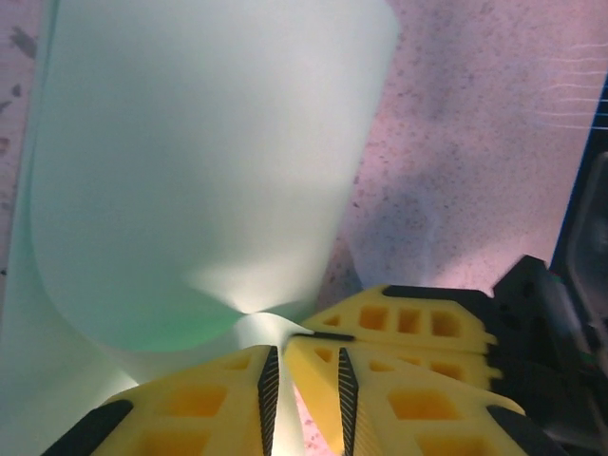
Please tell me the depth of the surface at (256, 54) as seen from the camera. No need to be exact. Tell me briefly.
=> Close to 4 inches.
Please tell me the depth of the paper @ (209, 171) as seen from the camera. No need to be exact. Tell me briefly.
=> Close to 4 inches.
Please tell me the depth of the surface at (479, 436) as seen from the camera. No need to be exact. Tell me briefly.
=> Close to 2 inches.
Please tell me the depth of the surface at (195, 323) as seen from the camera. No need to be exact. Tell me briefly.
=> Close to 4 inches.
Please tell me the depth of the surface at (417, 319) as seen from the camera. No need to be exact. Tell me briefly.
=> Close to 5 inches.
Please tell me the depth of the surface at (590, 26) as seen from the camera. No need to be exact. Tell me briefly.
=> Close to 13 inches.
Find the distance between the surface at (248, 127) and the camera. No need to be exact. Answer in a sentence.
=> The depth is 4 inches.
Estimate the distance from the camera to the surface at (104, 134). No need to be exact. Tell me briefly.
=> 3 inches.
